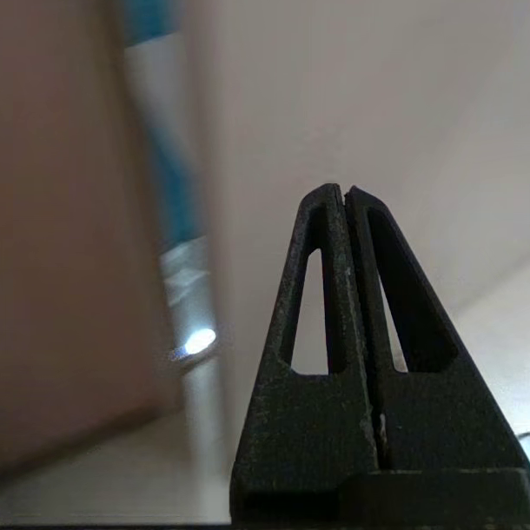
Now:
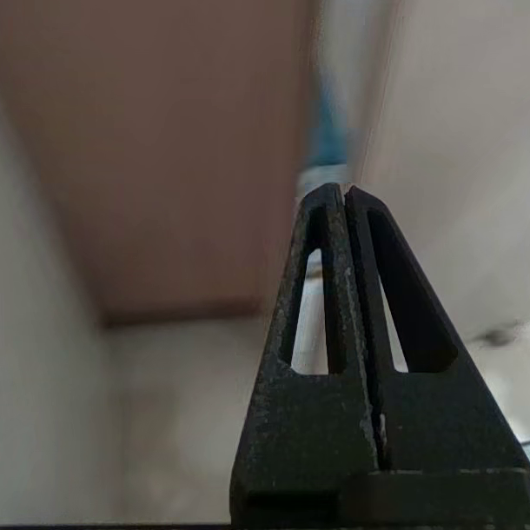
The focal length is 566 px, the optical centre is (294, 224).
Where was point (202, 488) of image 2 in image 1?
out of view
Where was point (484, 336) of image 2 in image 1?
hidden
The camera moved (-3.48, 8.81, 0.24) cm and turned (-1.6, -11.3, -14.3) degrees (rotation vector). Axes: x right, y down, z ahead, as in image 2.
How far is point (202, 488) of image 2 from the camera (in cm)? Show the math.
Match in image 1: out of view, so can't triangulate
Depth by eye ≈ 70.1 cm
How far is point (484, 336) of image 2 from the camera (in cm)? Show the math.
Match in image 1: hidden, so can't triangulate
Depth by eye ≈ 94.7 cm
